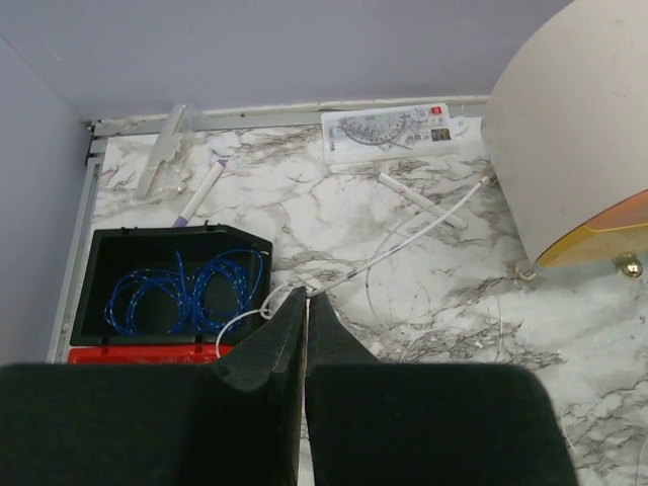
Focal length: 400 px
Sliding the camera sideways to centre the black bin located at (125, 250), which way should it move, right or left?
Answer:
left
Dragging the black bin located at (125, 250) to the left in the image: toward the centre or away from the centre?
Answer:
away from the centre
